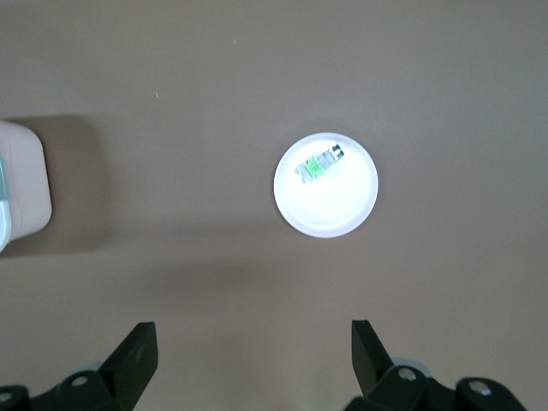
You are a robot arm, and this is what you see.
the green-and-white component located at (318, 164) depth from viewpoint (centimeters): 57.0
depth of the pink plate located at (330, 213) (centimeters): 60.4
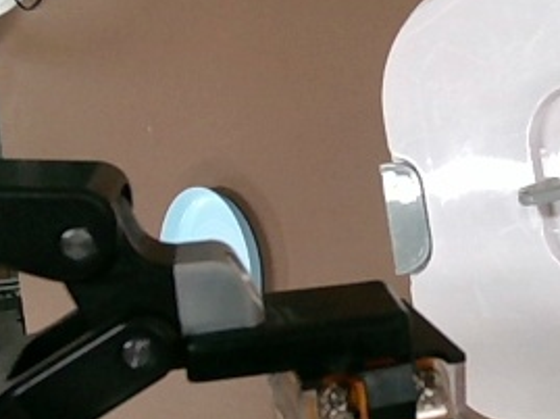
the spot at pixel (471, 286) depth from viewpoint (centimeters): 42.2
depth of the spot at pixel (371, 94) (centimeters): 68.8
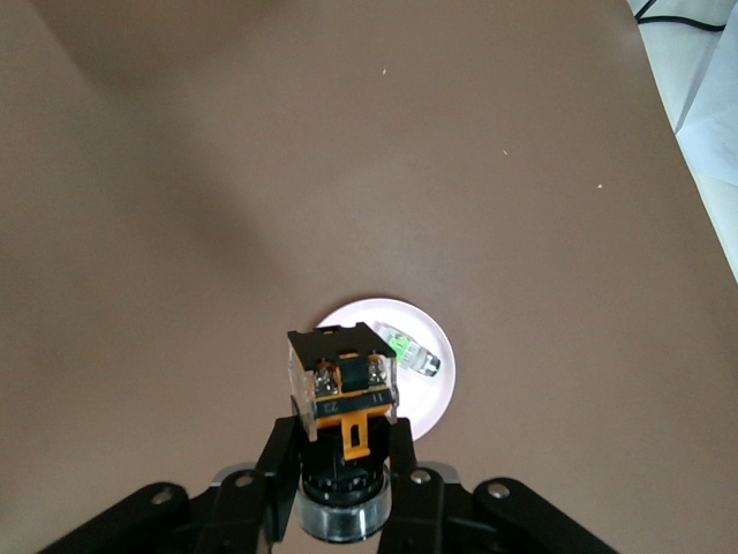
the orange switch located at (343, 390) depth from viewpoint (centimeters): 13.2
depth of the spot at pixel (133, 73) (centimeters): 46.3
